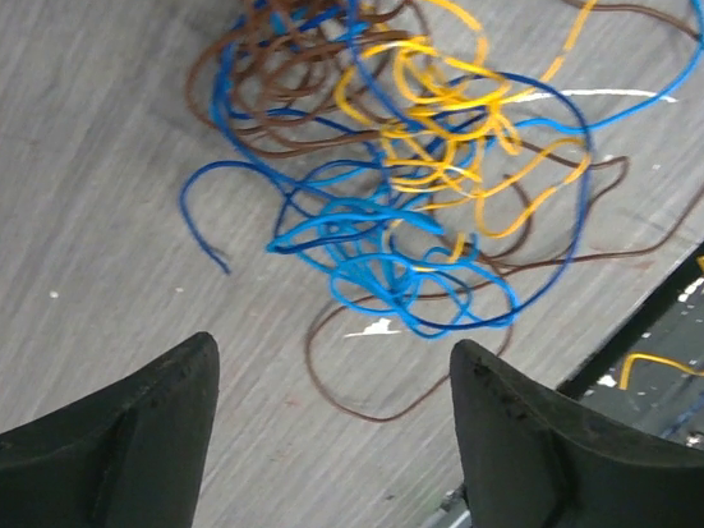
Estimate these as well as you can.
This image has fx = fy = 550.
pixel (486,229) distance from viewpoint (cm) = 22.3
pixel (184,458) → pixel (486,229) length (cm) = 15.1
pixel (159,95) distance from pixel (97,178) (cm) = 3.6
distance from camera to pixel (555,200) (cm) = 22.2
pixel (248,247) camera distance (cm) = 20.8
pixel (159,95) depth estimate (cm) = 17.9
